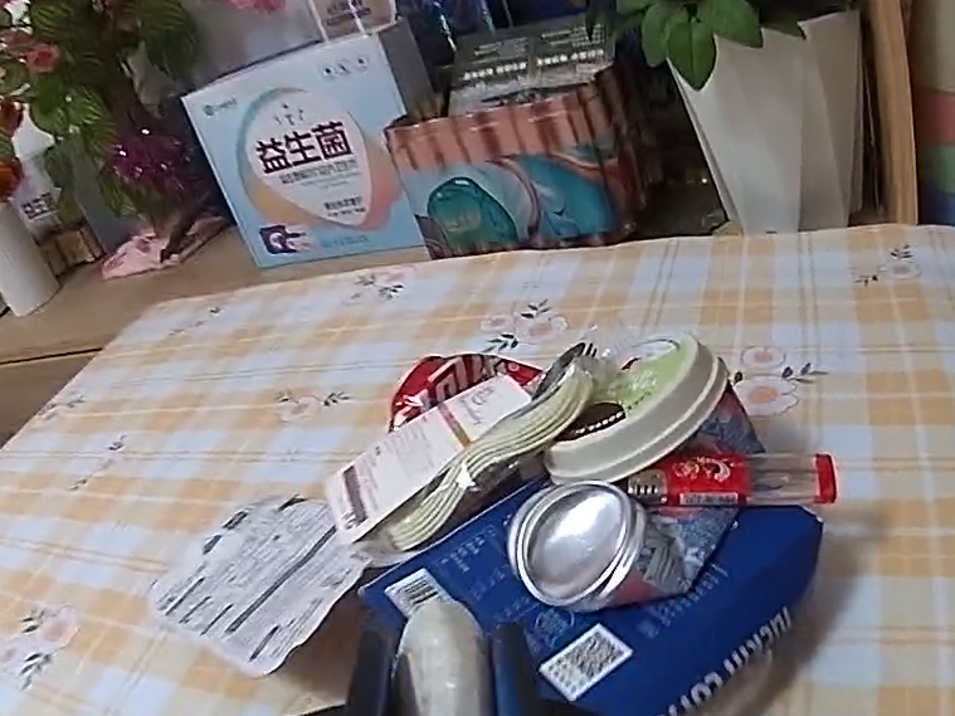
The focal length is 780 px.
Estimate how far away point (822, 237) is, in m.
0.528
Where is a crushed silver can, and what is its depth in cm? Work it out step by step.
Location: (585, 546)
Edge pixels: (509, 559), (666, 531)
Size in pixels = √((666 - 509)² + (559 - 531)²) = 159 px
Actual size ≈ 6.1 cm
Distance from the camera = focal length · actual size / size in pixels = 780 · 6.1 / 159 = 29.9 cm
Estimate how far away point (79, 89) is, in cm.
97.6
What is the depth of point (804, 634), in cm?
28.5
